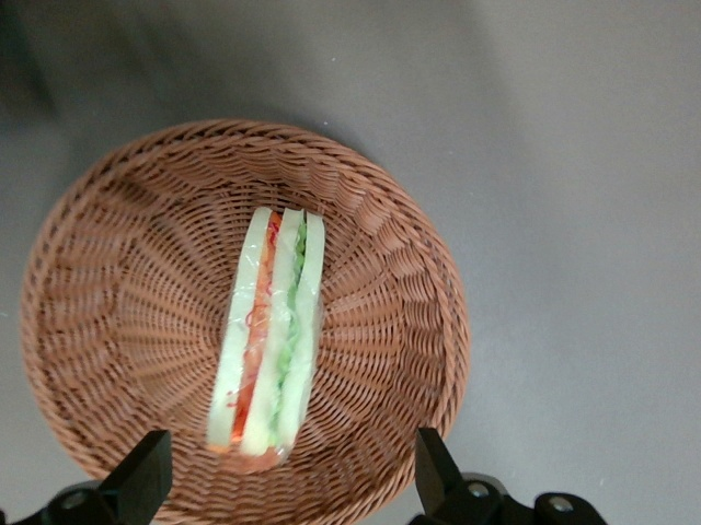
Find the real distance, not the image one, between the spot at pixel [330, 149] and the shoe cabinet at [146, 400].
I can't find the shoe cabinet in this picture.

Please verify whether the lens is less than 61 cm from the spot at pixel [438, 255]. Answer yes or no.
Yes

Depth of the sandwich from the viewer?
The sandwich sits about 22.7 cm away.

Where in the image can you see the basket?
[110, 275]

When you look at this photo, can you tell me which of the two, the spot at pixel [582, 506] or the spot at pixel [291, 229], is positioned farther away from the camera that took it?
Probably the spot at pixel [291, 229].

